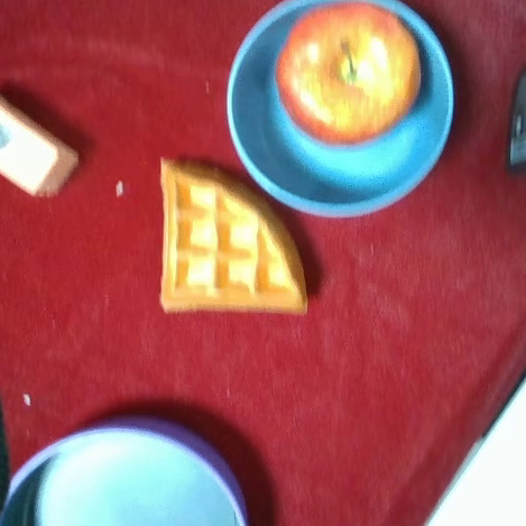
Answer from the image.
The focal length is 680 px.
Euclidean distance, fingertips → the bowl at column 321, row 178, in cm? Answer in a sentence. Right now, the bowl at column 321, row 178 is 28.3 cm from the gripper tips.
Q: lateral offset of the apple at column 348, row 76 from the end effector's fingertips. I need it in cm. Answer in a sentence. For the fingers to line up with the apple at column 348, row 76, the hand should shift 3.6 cm to the right.
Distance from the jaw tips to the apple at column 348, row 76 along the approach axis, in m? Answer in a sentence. Depth-wise, along the approach, the apple at column 348, row 76 lies in front of the fingers by 0.238 m.
